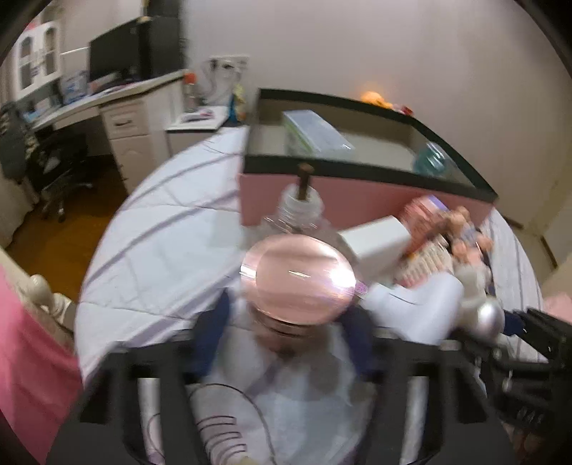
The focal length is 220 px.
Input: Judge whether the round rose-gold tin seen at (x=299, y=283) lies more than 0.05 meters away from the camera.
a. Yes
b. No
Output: a.
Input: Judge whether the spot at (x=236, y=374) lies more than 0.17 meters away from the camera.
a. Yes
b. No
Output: b.
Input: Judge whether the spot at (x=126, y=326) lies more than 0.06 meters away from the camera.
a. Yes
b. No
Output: a.
